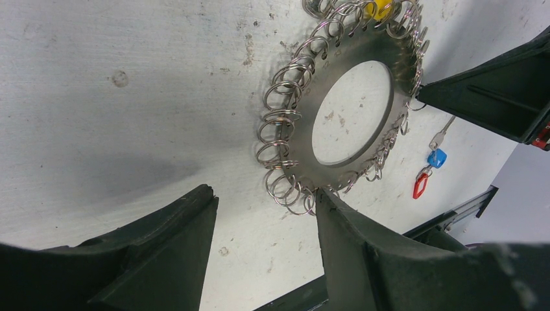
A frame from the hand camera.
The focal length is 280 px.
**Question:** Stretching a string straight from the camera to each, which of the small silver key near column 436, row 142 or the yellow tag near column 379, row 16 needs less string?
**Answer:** the yellow tag

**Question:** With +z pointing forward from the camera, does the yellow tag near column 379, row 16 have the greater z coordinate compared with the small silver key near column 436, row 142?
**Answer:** no

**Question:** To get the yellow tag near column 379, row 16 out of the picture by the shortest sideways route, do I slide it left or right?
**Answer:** right

